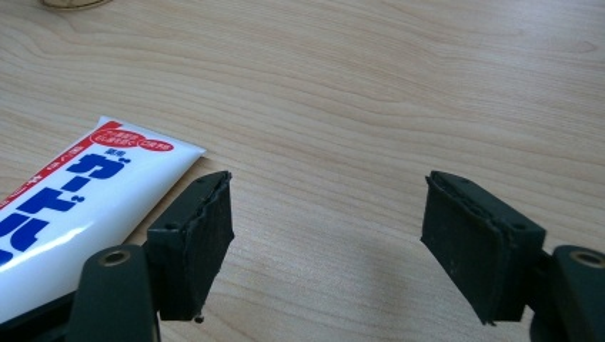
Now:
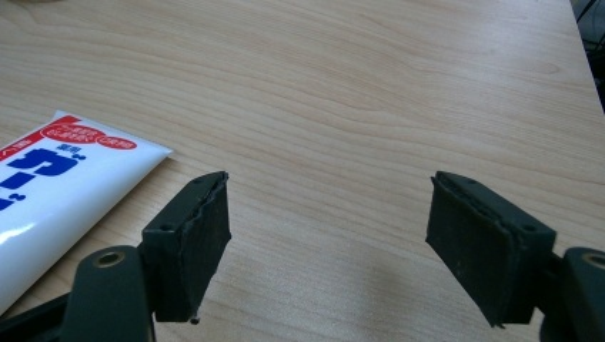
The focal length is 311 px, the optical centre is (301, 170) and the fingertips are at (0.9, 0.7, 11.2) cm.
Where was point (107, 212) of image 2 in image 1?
[151, 209]
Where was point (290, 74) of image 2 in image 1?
[312, 69]
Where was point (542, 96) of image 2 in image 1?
[575, 78]
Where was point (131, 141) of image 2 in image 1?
[168, 143]
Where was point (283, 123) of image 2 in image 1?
[307, 118]
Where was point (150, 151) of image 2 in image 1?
[185, 152]
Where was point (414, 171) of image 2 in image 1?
[437, 162]
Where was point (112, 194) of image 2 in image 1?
[154, 193]
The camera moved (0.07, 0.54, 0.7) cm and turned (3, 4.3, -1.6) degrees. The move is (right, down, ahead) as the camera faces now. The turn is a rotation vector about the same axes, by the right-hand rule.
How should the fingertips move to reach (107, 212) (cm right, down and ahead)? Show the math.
Match in image 1: (151, 209)
Lens distortion: small, but the shift is too small to rely on once the turn is undone
Estimated depth ≈ 12.1 cm
Right of the camera = (x - centre x) · depth / focal length = (107 - 301) · 12.1 / 311 = -7.5 cm
Down from the camera = (y - centre y) · depth / focal length = (212 - 170) · 12.1 / 311 = 1.6 cm
From the fingertips = (right, down, depth) - fingertips = (-7.5, 1.6, 12.1) - (0.9, 0.7, 11.2) = (-8.4, 0.9, 0.9) cm
Would closing now pinch that exact spot? no
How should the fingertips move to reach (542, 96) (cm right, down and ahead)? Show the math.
Match in image 1: (575, 78)
Lens distortion: small
Without the rotation = (575, 78) rotated by (-3, -4.3, 1.6) degrees = (535, 107)
Disparity in y = 107 - 96 = 11 px
Pixels from centre = 107 - 170 = -63 px
Depth = (focal length · move down - pixels from centre · move ahead) / disparity = (311 · 0.54 - (-63) · 0.7) / 11 = (167.94 - (-44.1)) / 11 = 212.04 / 11 = 19.3 cm
Right of the camera ≈ 15.1 cm
Down from the camera ≈ -4.7 cm
From the fingertips = (right, down, depth) - fingertips = (15.1, -4.7, 19.3) - (0.9, 0.7, 11.2) = (14.2, -5.4, 8.1) cm
Would closing now pinch that exact spot? no
